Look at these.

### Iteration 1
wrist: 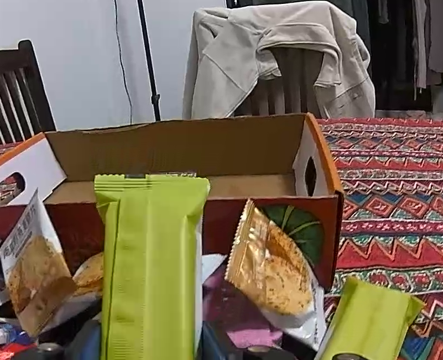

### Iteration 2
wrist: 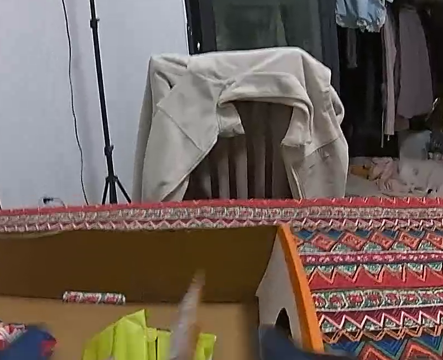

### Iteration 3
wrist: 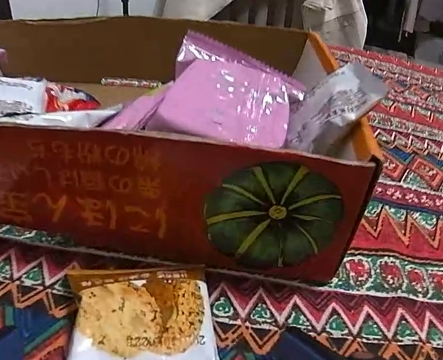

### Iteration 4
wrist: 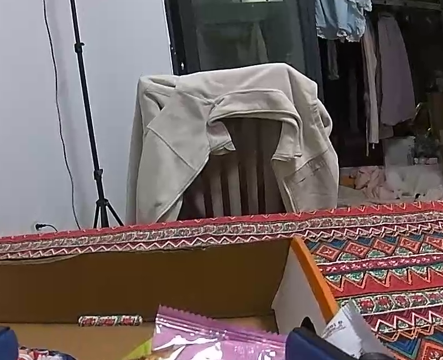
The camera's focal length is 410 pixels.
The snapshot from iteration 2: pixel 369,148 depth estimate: 125.5 in
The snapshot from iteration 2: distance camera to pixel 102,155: 69.3 in
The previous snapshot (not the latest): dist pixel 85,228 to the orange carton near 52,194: 0.9 in
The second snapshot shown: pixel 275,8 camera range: 73.2 in
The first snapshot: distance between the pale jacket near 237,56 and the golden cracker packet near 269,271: 41.6 in
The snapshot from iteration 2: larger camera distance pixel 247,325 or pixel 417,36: pixel 417,36
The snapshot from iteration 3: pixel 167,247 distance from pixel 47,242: 2.5 in
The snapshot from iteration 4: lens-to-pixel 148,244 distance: 19.9 in
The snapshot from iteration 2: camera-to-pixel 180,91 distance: 42.0 in
